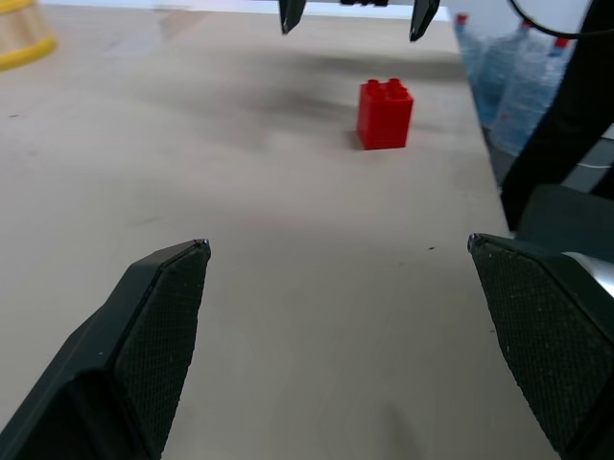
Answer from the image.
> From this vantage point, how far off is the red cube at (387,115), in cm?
about 26.0 centimetres
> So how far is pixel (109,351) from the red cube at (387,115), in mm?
about 240 millimetres
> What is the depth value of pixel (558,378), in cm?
about 6.7 centimetres
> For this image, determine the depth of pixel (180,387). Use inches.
about 3.1 inches
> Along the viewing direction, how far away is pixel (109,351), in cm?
about 5.8 centimetres
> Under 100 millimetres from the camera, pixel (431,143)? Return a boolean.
false
